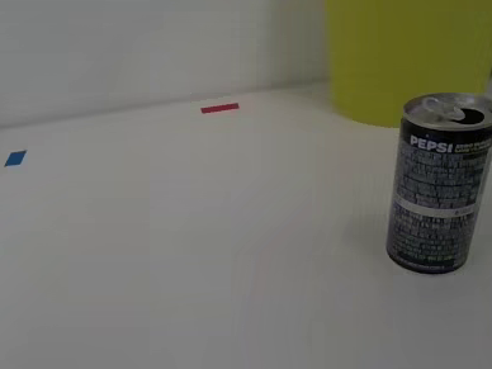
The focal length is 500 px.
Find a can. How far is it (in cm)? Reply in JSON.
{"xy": [444, 157], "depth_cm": 27.4}
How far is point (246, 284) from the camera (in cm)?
33.3
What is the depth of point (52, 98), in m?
0.622
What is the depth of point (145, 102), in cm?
63.6
